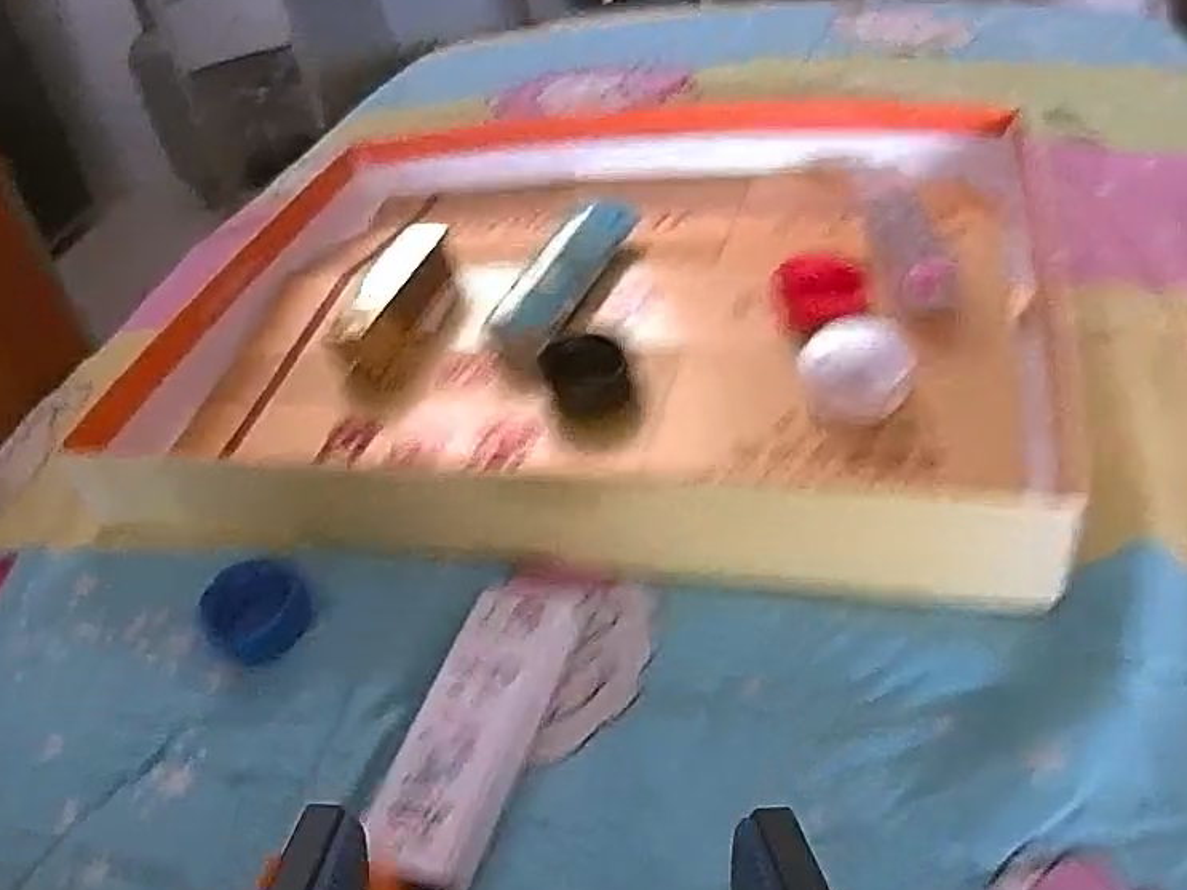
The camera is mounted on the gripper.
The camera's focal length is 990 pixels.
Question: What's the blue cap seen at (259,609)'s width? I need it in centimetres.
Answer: 3.0 cm

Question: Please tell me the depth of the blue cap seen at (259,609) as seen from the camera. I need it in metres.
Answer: 0.259 m

